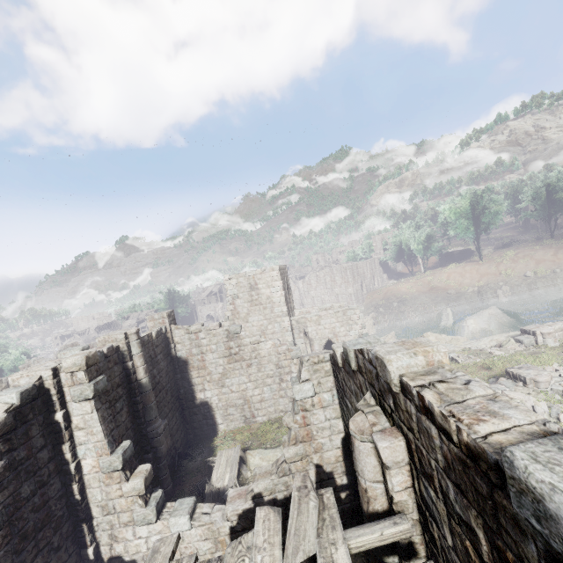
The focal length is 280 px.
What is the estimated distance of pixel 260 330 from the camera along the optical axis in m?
23.1

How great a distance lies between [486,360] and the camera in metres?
17.9

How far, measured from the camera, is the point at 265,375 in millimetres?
18281

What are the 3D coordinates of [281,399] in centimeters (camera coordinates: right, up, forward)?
(-3, -772, 1838)

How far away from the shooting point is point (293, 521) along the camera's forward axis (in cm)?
370

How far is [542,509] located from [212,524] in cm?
1061

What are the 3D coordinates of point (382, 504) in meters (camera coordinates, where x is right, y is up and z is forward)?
(1.46, -3.23, 4.07)

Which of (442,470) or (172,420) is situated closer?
(442,470)

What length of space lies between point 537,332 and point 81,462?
83.3 feet

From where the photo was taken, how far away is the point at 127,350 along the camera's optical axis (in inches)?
507

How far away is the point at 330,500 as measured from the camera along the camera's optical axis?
404 cm

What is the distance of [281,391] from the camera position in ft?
60.2

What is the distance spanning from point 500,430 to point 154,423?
48.1 ft

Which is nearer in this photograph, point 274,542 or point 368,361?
point 274,542

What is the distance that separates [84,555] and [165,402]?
24.8ft

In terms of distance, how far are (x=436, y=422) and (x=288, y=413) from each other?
7591 millimetres

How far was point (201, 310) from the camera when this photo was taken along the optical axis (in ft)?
233

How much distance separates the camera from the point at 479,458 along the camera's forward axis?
7.07 feet

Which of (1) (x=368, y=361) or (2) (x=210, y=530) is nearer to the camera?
(1) (x=368, y=361)

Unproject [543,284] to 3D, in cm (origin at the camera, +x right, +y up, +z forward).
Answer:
(3608, -42, 3881)

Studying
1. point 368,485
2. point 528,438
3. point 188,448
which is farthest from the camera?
point 188,448

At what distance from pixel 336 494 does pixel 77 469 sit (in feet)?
27.0

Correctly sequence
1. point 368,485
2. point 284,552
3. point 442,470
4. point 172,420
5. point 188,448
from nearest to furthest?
point 442,470 → point 284,552 → point 368,485 → point 172,420 → point 188,448
